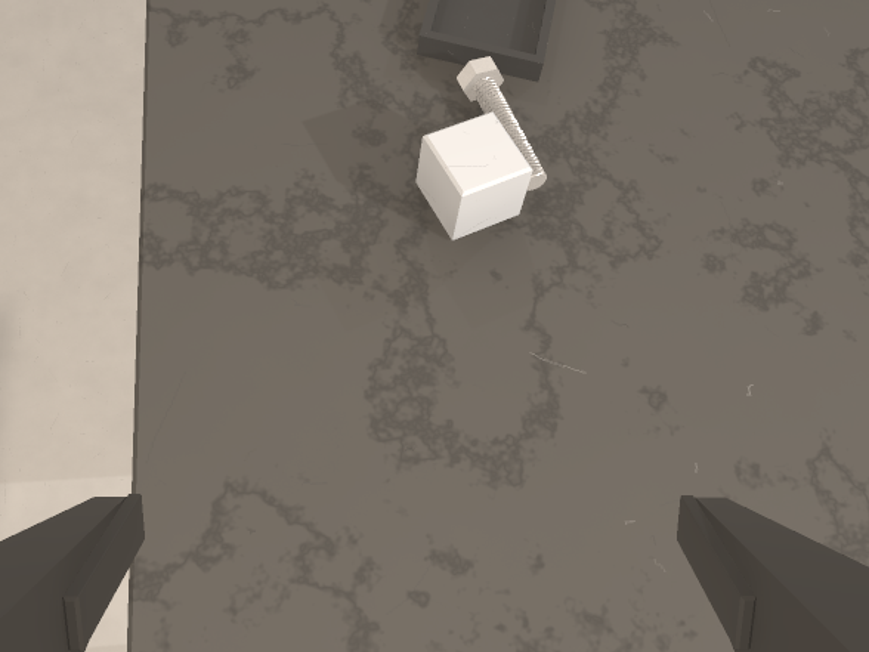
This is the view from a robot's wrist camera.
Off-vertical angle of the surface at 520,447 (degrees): 90
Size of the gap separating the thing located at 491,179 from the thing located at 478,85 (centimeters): 0.6
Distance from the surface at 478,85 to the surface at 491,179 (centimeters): 7.5
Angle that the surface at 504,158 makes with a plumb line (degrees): 90
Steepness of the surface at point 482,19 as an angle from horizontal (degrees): 0
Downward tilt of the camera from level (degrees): 60
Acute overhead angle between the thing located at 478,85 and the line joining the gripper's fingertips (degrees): 68
